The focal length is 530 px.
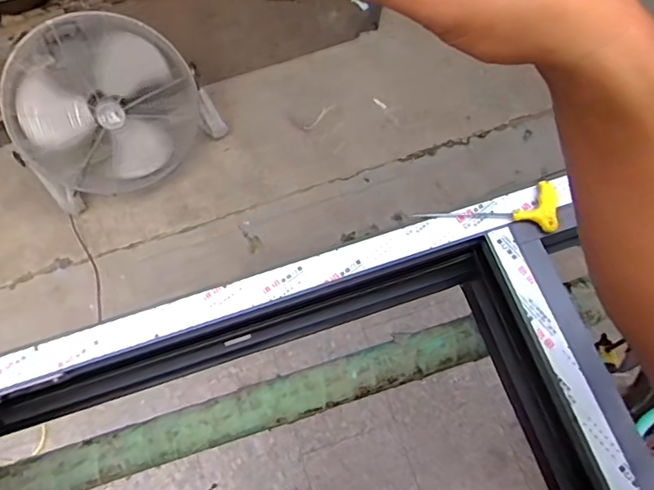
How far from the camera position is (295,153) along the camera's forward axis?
204.9 cm

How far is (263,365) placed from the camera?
166.9cm

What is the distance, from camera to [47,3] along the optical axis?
90.18 inches

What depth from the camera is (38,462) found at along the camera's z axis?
1.873ft

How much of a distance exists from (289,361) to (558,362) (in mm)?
1317

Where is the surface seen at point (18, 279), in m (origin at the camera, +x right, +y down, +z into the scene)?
(-1.041, 0.118, 1.813)

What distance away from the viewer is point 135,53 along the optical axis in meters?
1.650

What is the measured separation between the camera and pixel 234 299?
0.535m

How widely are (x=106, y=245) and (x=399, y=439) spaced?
1175 millimetres

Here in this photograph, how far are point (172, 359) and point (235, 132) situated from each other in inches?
66.12

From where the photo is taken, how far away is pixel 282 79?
2.126 metres

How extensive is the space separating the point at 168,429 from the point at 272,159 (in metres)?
1.451

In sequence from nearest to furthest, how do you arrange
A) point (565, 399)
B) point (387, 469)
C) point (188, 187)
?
point (565, 399) < point (387, 469) < point (188, 187)

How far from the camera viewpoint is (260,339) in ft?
1.954

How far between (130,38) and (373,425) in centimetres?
140.4

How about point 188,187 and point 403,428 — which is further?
point 188,187

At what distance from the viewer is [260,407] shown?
56.4 centimetres

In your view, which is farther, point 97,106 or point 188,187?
point 188,187

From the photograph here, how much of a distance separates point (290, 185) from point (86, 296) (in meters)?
0.792

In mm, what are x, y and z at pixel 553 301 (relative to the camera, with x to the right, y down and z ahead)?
(223, 55, 515)

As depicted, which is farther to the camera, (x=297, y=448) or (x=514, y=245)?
(x=297, y=448)

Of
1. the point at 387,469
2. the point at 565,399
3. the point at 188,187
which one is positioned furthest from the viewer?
the point at 188,187

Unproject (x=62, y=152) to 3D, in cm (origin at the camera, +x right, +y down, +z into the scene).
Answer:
(-82.3, -28.7, 166.9)
